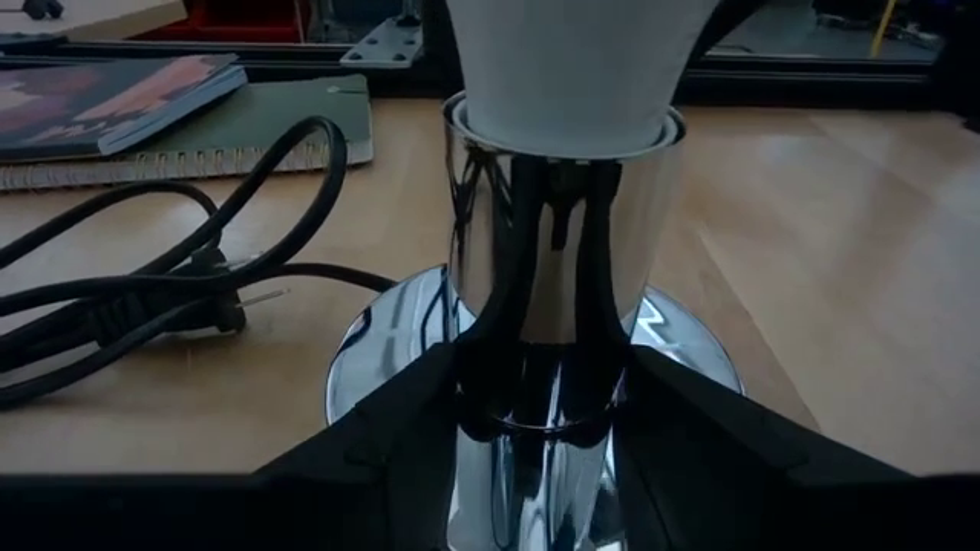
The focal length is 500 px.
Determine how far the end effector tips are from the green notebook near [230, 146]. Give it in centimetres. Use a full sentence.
Distance from the claw tips to the green notebook near [230, 146] is estimated at 27 centimetres.
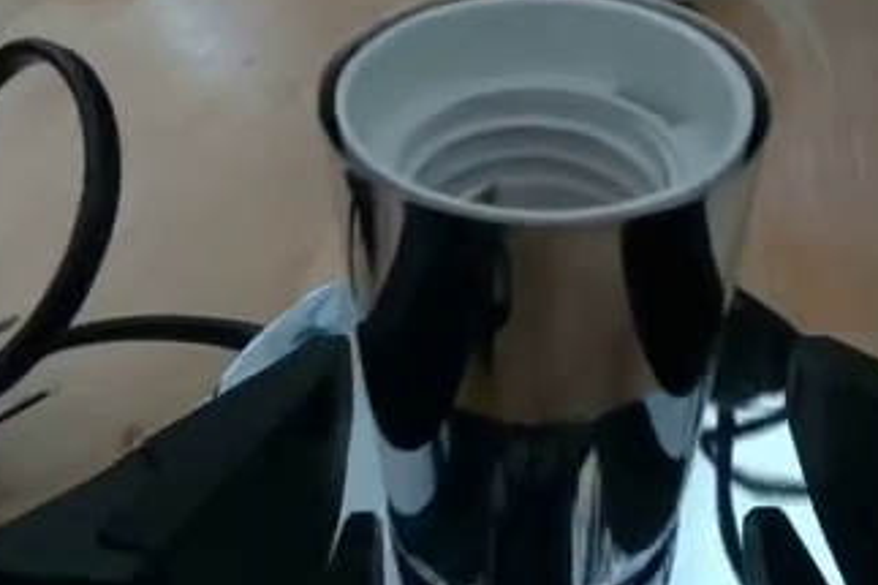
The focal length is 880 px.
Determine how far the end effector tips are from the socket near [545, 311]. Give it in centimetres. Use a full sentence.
Distance from the claw tips to the socket near [545, 311] is estimated at 3 centimetres.
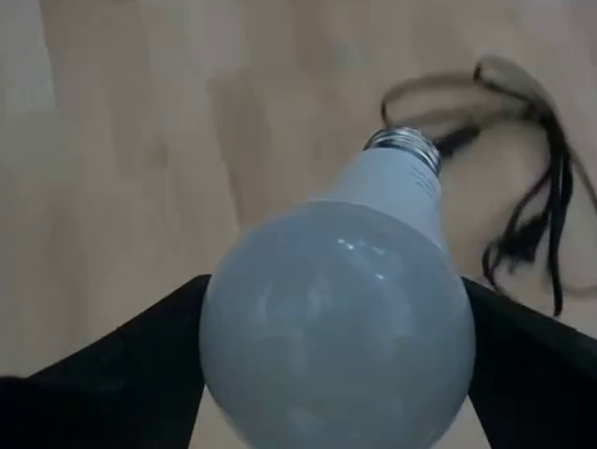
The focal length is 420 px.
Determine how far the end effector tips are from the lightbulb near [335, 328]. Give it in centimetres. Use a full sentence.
Distance from the claw tips to the lightbulb near [335, 328] is estimated at 4 centimetres.
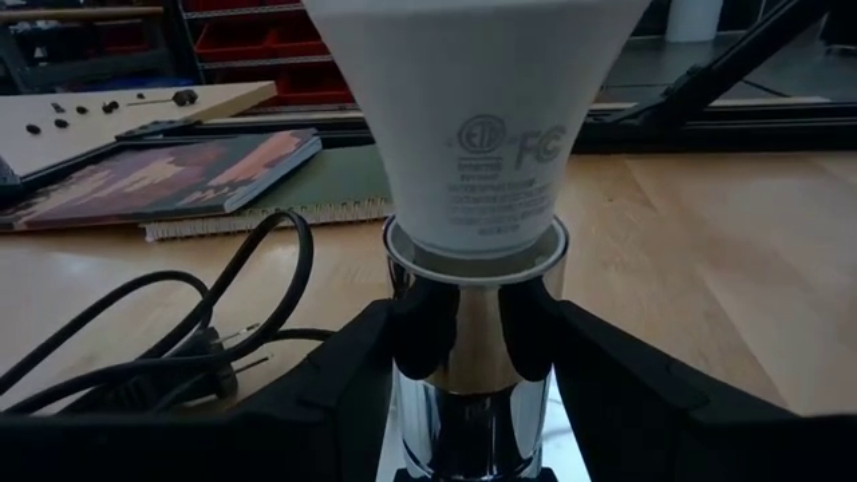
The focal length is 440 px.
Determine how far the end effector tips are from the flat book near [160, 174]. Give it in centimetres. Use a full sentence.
Distance from the claw tips to the flat book near [160, 174] is estimated at 32 centimetres.
